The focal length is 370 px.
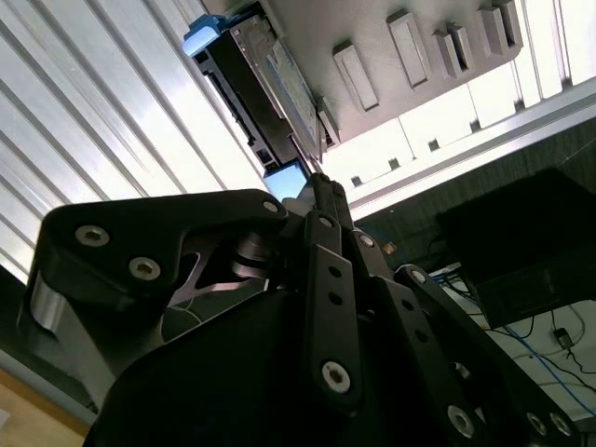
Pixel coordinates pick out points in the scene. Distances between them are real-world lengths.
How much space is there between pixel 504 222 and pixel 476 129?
95.8cm

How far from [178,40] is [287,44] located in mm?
92

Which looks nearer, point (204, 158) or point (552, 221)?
point (204, 158)

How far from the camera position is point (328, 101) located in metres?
0.32

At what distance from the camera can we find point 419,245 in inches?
54.95

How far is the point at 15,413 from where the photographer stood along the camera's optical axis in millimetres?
646

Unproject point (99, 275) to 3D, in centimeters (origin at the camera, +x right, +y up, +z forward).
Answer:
(-3.7, -1.0, 6.8)

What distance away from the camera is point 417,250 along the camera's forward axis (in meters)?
1.41

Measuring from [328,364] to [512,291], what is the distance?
45.86 inches

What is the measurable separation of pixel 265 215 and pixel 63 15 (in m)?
0.31

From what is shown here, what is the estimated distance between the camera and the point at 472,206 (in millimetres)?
1290

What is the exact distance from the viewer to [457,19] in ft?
0.93

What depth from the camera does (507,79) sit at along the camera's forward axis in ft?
1.02

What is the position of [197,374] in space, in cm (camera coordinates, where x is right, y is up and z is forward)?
(-1.7, -2.6, 6.2)

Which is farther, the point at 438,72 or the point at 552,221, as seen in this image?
the point at 552,221

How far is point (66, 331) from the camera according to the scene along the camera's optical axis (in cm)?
7.4

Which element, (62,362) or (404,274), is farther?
(404,274)

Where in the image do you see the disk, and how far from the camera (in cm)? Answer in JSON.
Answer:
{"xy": [280, 88], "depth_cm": 19.8}
